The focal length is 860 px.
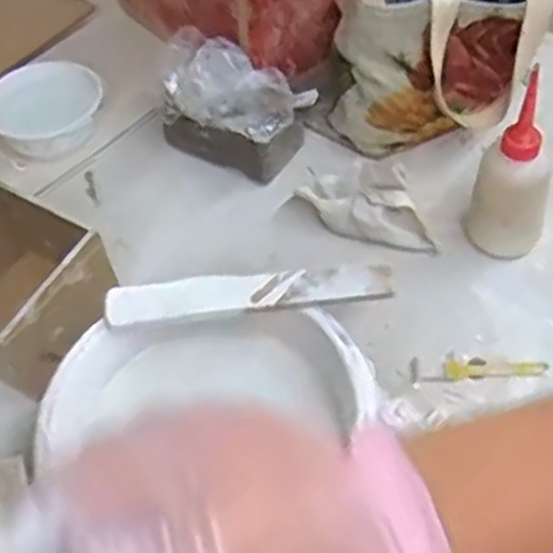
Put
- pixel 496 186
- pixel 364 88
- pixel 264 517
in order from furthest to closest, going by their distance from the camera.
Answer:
pixel 364 88 > pixel 496 186 > pixel 264 517

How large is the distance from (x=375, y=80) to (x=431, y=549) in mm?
564

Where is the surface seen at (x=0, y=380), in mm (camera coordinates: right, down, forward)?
(-223, 84, 700)

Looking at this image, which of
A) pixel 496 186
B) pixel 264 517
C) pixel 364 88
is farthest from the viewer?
pixel 364 88

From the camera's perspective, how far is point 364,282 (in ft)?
1.988

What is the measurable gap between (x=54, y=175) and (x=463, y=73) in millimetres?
398

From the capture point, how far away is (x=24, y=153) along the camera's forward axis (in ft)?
2.717

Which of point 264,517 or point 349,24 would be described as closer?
point 264,517

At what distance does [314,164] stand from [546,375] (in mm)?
289

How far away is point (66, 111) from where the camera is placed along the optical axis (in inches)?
32.66

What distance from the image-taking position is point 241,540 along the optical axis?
0.231 meters

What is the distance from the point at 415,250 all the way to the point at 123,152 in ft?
0.984

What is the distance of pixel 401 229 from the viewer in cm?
73.7

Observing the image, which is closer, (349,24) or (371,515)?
(371,515)

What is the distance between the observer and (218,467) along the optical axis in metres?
0.246

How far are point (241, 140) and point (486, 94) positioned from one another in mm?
231

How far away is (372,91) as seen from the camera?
30.09 inches

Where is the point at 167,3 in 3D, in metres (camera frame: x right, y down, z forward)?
(-0.116, -0.288, 0.897)

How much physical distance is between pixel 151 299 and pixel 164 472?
376 mm

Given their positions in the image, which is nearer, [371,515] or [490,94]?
[371,515]

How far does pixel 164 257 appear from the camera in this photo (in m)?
0.779

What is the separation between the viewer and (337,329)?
60.1 centimetres

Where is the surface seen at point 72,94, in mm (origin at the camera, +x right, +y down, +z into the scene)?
(-199, -178, 833)
